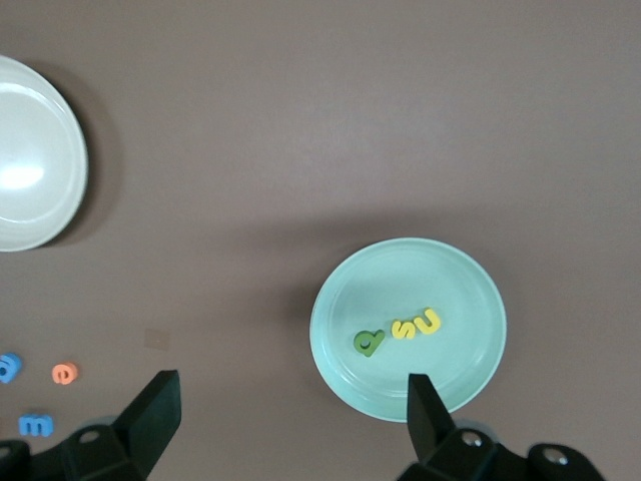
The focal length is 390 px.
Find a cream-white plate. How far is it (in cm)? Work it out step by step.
Location: (43, 149)
Edges: (44, 79), (44, 243)
Apparent size = 243 − 79 = 164 px
True size ≈ 17.1 cm
Depth = focal length × true size / apparent size = 390 × 17.1 / 164 = 40.7 cm
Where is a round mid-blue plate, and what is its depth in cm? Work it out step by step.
Location: (408, 306)
Edges: (311, 349), (503, 307)
Apparent size = √((503 − 311)² + (349 − 307)²) = 197 px
True size ≈ 19.9 cm
Depth = focal length × true size / apparent size = 390 × 19.9 / 197 = 39.4 cm
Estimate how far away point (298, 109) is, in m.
0.398
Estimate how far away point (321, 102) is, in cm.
39.5
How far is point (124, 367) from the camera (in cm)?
45.4
